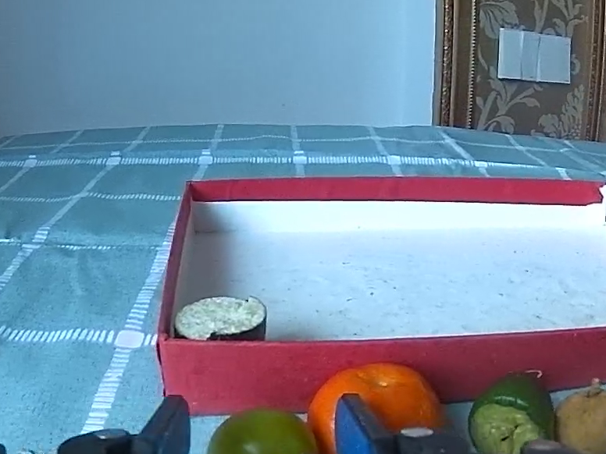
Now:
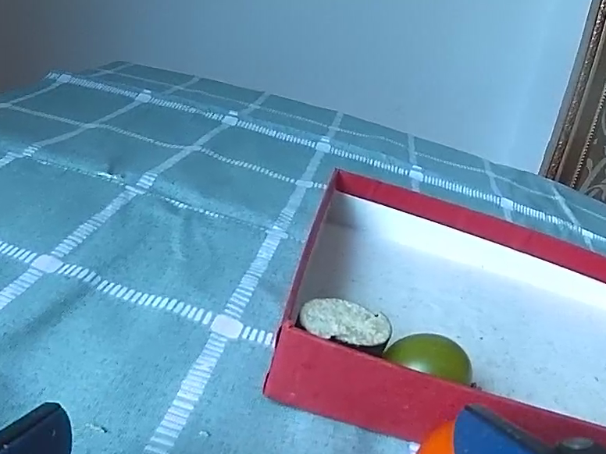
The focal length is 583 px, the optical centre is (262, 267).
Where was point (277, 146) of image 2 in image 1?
[162, 171]
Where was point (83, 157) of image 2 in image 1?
out of view
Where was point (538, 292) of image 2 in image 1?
[430, 229]
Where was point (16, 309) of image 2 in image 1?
out of view
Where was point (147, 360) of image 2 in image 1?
[61, 386]
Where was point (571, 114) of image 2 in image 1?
[446, 60]
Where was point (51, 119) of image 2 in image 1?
out of view
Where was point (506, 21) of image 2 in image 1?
out of view
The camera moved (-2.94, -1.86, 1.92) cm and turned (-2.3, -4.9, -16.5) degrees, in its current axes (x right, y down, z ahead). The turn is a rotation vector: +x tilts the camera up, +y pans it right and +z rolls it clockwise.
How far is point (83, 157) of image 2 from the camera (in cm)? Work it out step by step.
In image 1: out of view, so can't triangulate
Depth by eye: about 37.8 cm
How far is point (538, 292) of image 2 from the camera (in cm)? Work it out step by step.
In image 1: (430, 229)
Lens distortion: too large to triangulate
Depth by eye: about 34.2 cm
